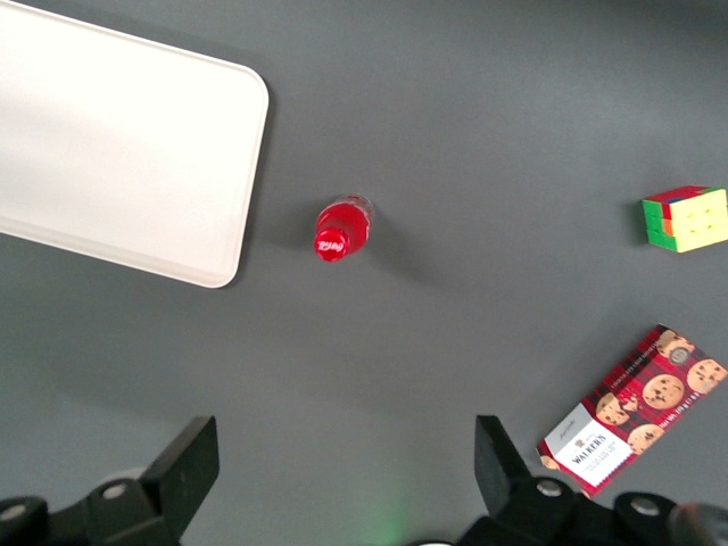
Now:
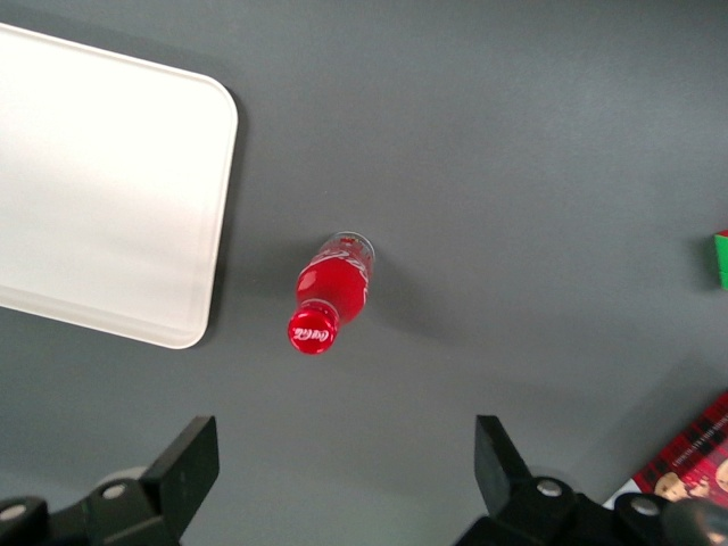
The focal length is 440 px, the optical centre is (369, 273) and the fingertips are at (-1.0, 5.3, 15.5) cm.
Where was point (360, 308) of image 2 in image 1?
[363, 242]
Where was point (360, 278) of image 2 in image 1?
[364, 218]
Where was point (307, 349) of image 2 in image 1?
[327, 257]
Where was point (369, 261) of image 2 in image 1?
[370, 213]
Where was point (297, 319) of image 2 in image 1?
[320, 235]
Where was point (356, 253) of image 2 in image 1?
[360, 205]
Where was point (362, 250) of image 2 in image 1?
[364, 204]
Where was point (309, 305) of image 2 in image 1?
[329, 227]
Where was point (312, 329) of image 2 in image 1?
[332, 242]
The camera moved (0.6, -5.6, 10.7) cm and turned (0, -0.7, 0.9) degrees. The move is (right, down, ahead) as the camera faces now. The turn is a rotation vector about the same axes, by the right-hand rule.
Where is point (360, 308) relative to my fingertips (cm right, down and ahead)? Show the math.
In image 1: (363, 242)
Lens distortion: small
With the camera's turn undone = (363, 242) rotated by (0, 0.7, -0.9) degrees = (368, 242)
Parallax in y = 242 − 308 = -66 px
Pixels from centre = 242 − 273 = -31 px
Depth = (focal length × move down − pixels from centre × move ahead) / parallax = (440 × (-5.6) − (-31) × 10.7) / (-66) = (-2464 − (-331.7)) / (-66) = -2132.3 / (-66) = 32.3 cm
Right of the camera = (x − centre x) × depth / focal length = (360 − 369) × 32.3 / 440 = -0.7 cm
Down from the camera = (y − centre y) × depth / focal length = (308 − 273) × 32.3 / 440 = 2.6 cm
From the fingertips = (right, down, depth) − fingertips = (-0.7, 2.6, 32.3) − (-1.0, 5.3, 15.5) = (0.3, -2.7, 16.8) cm
Between the fingers? no
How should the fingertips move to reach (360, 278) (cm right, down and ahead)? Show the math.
In image 1: (364, 218)
Lens distortion: small
With the camera's turn undone = (364, 218) rotated by (0, 0.7, -0.9) degrees = (369, 218)
Parallax in y = 218 − 278 = -60 px
Pixels from centre = 218 − 273 = -55 px
Depth = (focal length × move down − pixels from centre × move ahead) / parallax = (440 × (-5.6) − (-55) × 10.7) / (-60) = (-2464 − (-588.5)) / (-60) = -1875.5 / (-60) = 31.3 cm
Right of the camera = (x − centre x) × depth / focal length = (360 − 369) × 31.3 / 440 = -0.6 cm
Down from the camera = (y − centre y) × depth / focal length = (278 − 273) × 31.3 / 440 = 0.4 cm
From the fingertips = (right, down, depth) − fingertips = (-0.6, 0.4, 31.3) − (-1.0, 5.3, 15.5) = (0.4, -4.9, 15.8) cm
Between the fingers? no
